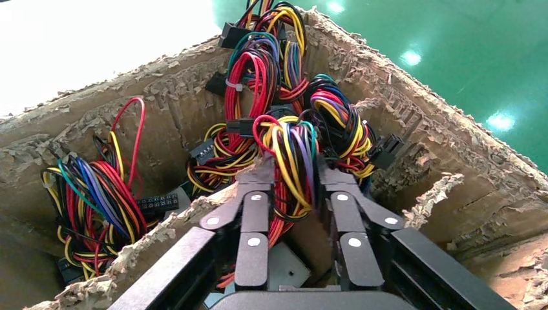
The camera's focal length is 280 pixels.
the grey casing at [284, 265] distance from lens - 0.26 metres
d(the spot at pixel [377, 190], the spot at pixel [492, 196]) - 0.09 metres
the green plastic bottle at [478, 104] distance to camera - Green plastic bottle not found
